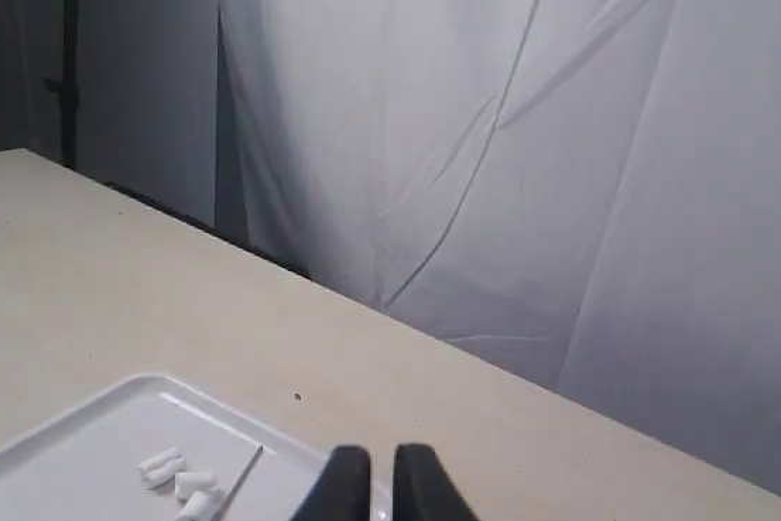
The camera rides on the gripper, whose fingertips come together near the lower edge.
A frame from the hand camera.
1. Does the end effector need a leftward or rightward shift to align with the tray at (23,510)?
Left
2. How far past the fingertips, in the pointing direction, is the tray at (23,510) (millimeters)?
Approximately 282 millimeters
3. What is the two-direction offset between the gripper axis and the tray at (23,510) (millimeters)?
232 millimeters left, 208 millimeters down
